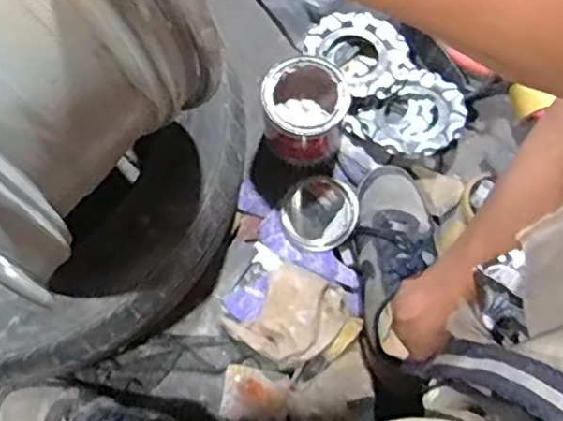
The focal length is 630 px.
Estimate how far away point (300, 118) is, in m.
0.75
